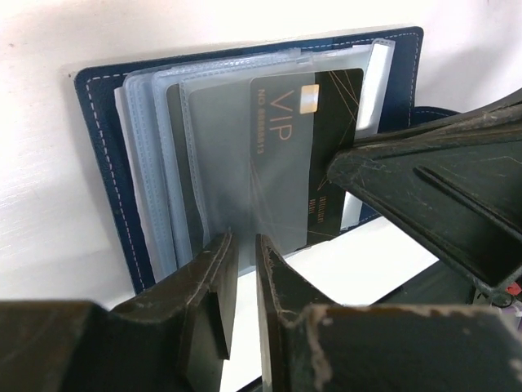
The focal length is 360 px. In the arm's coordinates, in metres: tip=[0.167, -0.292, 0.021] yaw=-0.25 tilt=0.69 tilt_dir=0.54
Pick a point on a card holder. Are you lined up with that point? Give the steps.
Card holder: at (98, 79)
Going straight down, the gripper lands at: (239, 234)
Offset right in the picture ≈ -0.046 m
Offset up in the picture ≈ 0.066 m
Picture right, in the arm's axes = (cos(yaw), sin(yaw)) = (cos(-0.25), sin(-0.25)) = (0.969, -0.247)
Picture up, in the arm's axes = (-sin(yaw), cos(yaw)) = (0.247, 0.969)
Move = offset right * picture right + offset up * picture up = -0.046 * (0.969, -0.247) + 0.066 * (0.247, 0.969) = (-0.028, 0.075) m
Target = tip + move = (0.167, -0.292) + (-0.028, 0.075) = (0.139, -0.217) m
Distance to move = sqrt((-0.028)^2 + 0.075^2) = 0.080 m
Lined up (within 0.02 m)? 0.080 >= 0.02, so no
